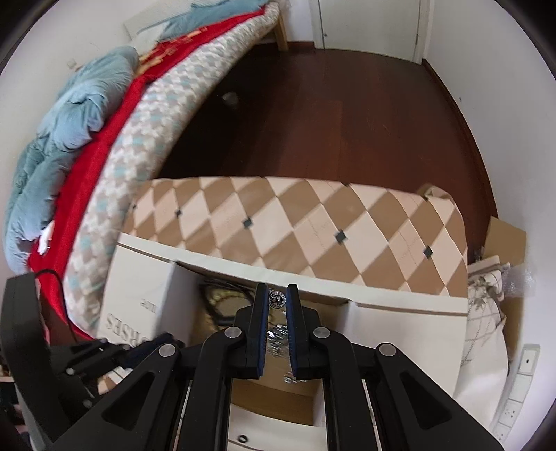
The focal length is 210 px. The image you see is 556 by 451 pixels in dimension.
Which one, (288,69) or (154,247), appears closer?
(154,247)

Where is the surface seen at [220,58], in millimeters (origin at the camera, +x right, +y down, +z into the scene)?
(-211, -671, 581)

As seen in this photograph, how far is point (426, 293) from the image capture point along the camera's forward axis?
20.8cm

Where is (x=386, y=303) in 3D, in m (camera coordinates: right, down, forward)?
(0.127, 0.078, 0.216)

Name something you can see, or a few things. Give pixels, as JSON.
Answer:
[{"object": "round silver pendant", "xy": [276, 298]}]

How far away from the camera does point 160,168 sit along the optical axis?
1.547 feet

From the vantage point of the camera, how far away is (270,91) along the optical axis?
1090 mm

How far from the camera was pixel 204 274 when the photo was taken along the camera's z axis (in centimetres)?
23.9

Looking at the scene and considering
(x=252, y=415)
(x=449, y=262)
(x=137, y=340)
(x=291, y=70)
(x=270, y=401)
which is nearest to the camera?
(x=270, y=401)

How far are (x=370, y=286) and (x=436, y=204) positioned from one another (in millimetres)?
158

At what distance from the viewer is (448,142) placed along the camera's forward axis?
2.535ft

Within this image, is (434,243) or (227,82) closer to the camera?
(434,243)

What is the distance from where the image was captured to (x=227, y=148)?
96.2 cm

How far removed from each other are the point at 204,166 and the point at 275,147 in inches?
13.65

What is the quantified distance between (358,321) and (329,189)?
17.3 cm

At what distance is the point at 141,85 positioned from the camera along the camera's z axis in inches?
17.43

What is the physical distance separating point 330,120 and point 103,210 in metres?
1.00

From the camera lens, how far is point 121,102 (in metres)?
0.45
